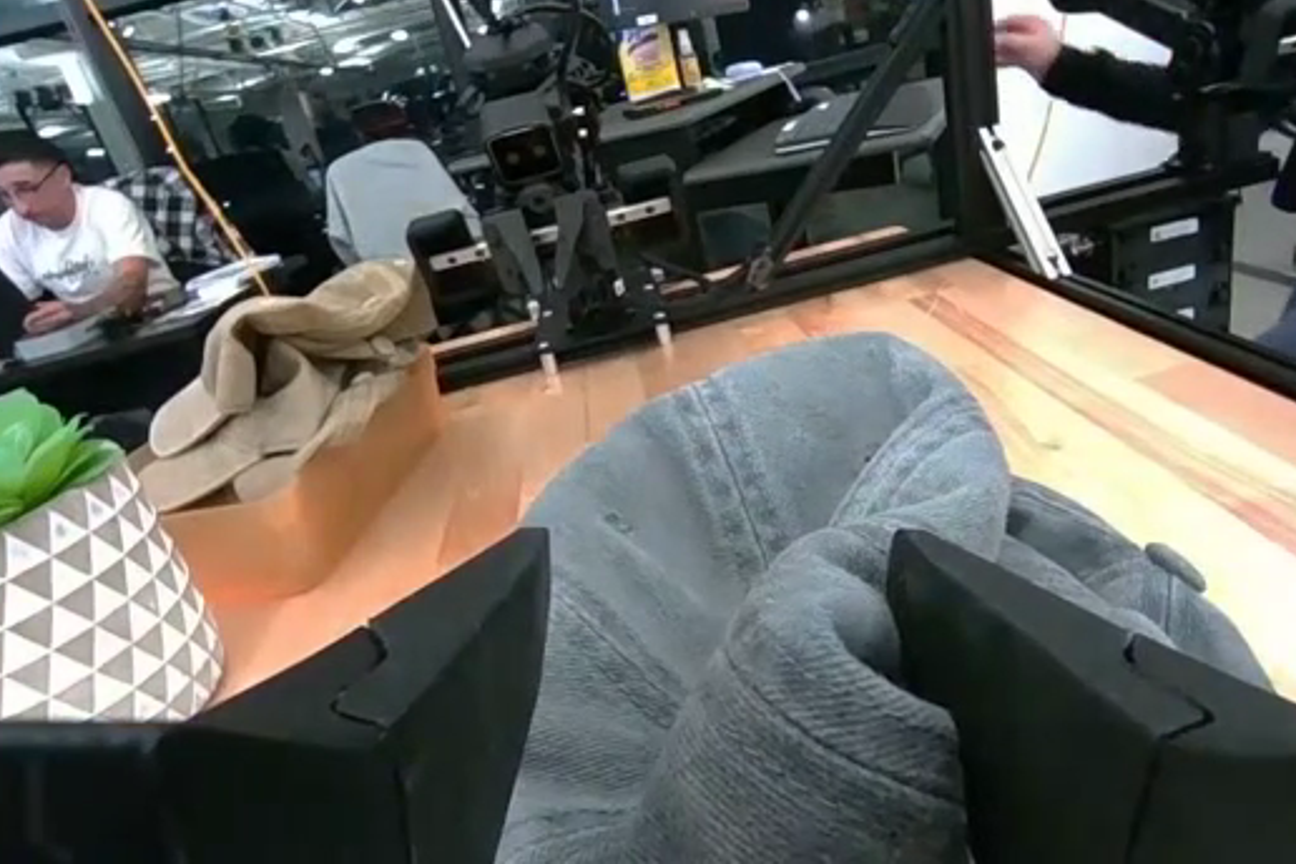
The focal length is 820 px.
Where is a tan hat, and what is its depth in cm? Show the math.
Position in the image: (280, 425)
Edges: (175, 509), (319, 365)
Size in pixels = √((319 − 175)² + (509 − 365)²) = 204 px
Physical size ≈ 13.3 cm
Distance = focal length × physical size ÷ size in pixels = 820 × 13.3 ÷ 204 = 53.5 cm
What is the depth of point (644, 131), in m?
1.239
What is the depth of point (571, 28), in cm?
56.7
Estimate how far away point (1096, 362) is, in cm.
50.9
